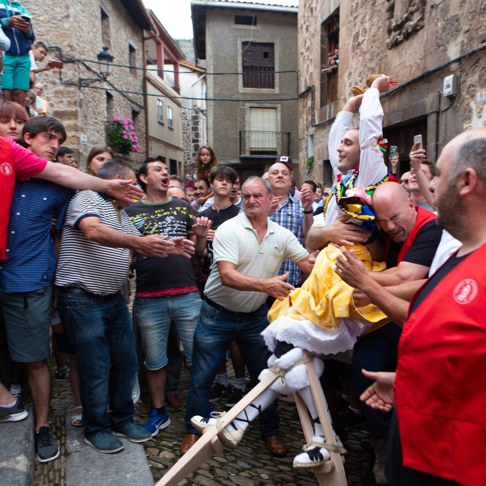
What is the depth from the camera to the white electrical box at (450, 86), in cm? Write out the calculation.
Edges: (449, 74), (449, 97)
Actual size parallel to the image plane: about 33.0 cm
Apparent size = 97 - 74 = 23 px
Focal length: about 490 px
Distance = focal length * actual size / apparent size = 490 * 33.0 / 23 = 703.0 cm
